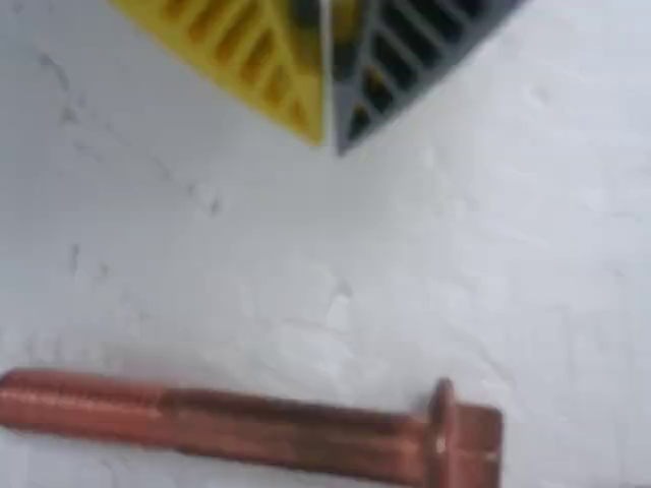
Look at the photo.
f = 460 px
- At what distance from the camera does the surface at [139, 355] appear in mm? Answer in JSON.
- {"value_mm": 146}
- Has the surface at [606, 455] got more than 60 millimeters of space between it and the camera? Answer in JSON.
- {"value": true}
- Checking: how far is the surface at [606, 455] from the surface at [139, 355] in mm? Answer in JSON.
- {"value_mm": 144}
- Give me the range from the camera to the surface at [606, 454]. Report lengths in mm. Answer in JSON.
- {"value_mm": 134}
